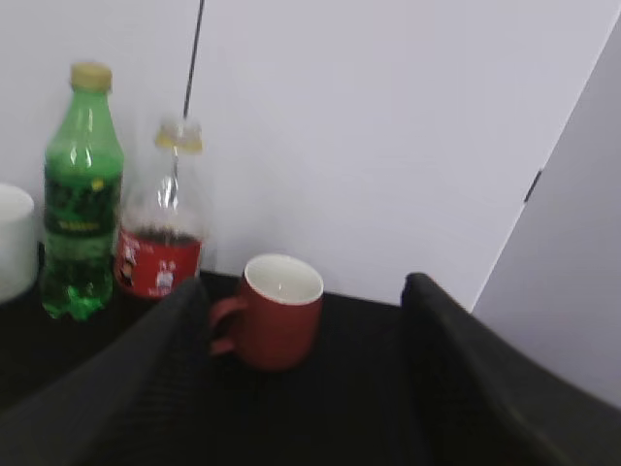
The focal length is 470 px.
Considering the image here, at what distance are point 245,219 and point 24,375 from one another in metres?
0.269

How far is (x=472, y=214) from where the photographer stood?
22.87 inches

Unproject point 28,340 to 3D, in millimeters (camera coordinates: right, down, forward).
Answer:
(-229, 101, 388)

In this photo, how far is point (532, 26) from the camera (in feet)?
1.620

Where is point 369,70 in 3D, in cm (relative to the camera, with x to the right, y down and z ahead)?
(5.9, -15.2, 49.9)

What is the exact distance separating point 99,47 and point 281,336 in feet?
1.091

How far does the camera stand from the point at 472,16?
0.485 metres

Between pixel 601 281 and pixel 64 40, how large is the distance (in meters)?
0.579

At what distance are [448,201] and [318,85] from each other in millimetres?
209

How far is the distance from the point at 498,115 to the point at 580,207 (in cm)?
13.1

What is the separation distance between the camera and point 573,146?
53.1cm

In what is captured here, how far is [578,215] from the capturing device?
51.3cm

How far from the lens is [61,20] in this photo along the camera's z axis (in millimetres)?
461

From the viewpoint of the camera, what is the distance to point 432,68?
19.83 inches

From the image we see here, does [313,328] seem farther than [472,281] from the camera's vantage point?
No

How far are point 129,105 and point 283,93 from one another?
6.33 inches

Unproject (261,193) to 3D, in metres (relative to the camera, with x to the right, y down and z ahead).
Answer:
(-0.059, -0.025, 0.547)

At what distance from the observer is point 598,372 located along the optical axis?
46.4 centimetres

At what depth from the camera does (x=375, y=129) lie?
0.527m

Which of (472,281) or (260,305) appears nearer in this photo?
(260,305)

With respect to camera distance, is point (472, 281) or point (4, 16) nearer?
point (4, 16)
